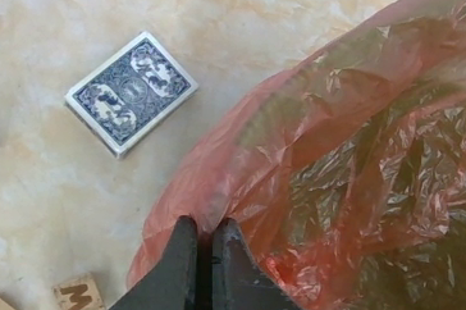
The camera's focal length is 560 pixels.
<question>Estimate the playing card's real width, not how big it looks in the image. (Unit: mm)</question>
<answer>Roughly 64 mm.</answer>
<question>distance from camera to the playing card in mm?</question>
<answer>445 mm or so.</answer>
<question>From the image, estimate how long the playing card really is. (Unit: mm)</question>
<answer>90 mm.</answer>
